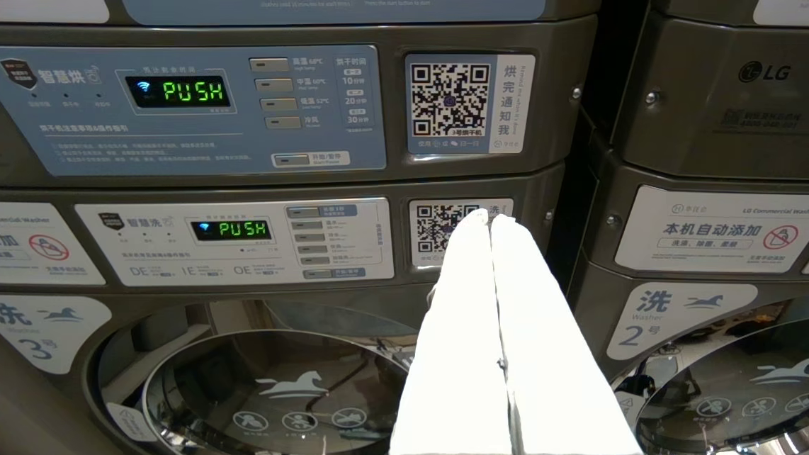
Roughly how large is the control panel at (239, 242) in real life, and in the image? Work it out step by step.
Actual size ≈ 28.2 cm
Edges: (100, 246), (390, 239)
Size in the image = √((390 - 100)² + (246 - 239)²) = 290 px
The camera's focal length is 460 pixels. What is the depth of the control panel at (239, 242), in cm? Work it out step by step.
Depth = focal length · actual size / size in the image = 460 · 28.2 / 290 = 44.7 cm
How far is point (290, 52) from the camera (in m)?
0.33
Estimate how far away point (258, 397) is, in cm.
67.2
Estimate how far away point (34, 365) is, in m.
0.61
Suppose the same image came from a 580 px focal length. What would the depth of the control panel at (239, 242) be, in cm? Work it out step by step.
Depth = focal length · actual size / size in the image = 580 · 28.2 / 290 = 56.4 cm
